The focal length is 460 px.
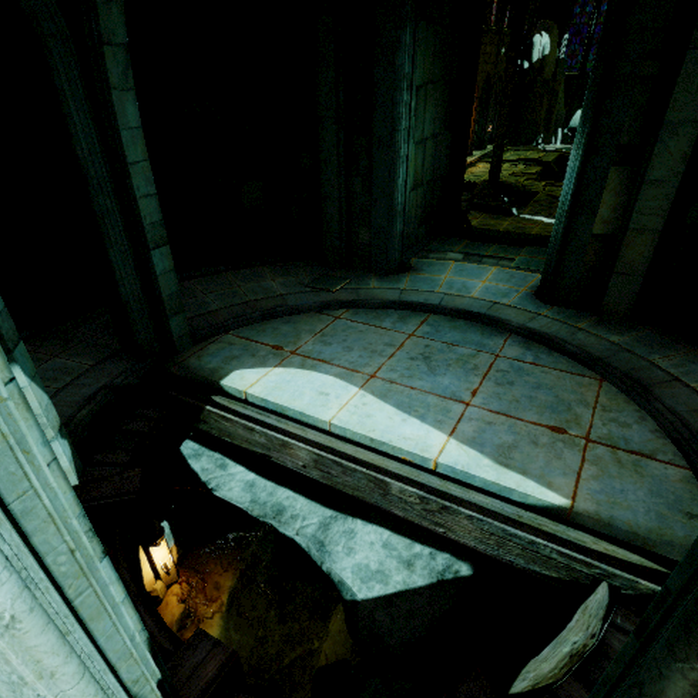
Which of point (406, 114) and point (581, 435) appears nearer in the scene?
point (581, 435)

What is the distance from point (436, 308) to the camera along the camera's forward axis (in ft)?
31.5

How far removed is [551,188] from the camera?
25.6 meters

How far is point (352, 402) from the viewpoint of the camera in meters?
6.98

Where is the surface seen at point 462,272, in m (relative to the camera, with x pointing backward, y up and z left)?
(-11.34, 1.77, -2.69)

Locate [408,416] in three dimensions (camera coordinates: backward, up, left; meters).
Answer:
(-6.67, -1.02, -0.85)

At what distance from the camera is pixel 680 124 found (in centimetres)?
746

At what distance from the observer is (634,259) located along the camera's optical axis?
27.8 feet

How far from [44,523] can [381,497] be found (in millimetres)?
4603

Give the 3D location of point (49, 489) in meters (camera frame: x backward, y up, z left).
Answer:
(-2.06, -0.68, 1.44)

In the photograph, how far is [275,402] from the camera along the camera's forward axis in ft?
22.9

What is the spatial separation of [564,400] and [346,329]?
13.3 feet

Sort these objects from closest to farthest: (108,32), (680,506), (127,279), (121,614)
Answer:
(121,614), (680,506), (108,32), (127,279)

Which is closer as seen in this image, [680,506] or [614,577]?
[614,577]

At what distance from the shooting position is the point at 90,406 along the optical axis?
264 inches

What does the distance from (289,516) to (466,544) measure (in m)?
3.07

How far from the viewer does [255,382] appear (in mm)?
7477

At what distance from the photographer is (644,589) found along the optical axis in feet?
15.2

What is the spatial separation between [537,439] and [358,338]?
374 cm

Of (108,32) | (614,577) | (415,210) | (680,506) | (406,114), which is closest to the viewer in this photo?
(614,577)

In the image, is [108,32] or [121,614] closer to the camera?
[121,614]

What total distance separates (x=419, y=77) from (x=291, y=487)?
905 centimetres

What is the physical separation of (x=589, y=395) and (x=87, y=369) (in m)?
8.26
